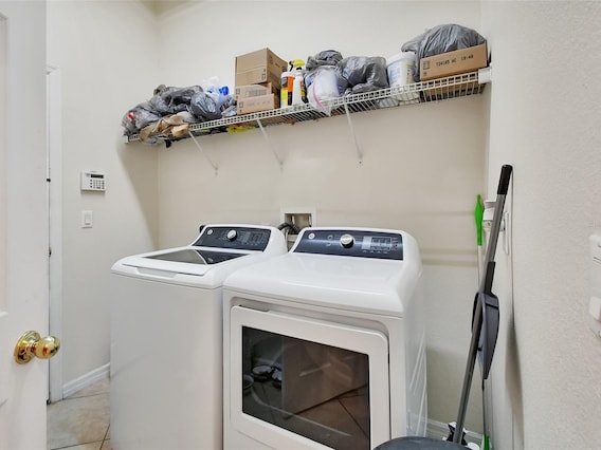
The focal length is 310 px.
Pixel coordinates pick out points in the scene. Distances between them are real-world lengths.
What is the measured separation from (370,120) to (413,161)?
359mm

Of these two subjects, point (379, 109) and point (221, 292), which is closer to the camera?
point (221, 292)

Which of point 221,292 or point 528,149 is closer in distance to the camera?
point 528,149

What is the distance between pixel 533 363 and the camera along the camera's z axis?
71 centimetres

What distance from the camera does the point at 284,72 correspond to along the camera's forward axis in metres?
1.97

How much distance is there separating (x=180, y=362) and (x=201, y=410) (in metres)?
0.20

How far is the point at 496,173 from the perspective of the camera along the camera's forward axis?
4.14 feet

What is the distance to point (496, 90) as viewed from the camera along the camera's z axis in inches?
49.2

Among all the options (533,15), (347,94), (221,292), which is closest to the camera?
(533,15)

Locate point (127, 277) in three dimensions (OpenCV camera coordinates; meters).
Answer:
(-0.80, 0.24, 1.40)

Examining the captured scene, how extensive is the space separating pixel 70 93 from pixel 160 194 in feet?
3.27

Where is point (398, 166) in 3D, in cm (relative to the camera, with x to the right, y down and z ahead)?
(57, -35, 185)

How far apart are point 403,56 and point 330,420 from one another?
63.4 inches

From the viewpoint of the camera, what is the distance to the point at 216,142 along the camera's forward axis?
8.06 ft

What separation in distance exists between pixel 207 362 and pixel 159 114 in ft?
6.04

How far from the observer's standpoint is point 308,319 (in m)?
1.03

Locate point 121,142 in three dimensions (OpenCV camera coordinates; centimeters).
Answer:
(-145, -67, 243)

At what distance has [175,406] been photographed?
1.26 metres

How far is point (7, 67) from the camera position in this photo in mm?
588

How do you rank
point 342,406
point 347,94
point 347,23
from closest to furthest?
point 342,406
point 347,94
point 347,23

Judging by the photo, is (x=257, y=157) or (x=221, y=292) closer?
(x=221, y=292)

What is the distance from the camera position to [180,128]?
206cm

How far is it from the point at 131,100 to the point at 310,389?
2610 mm
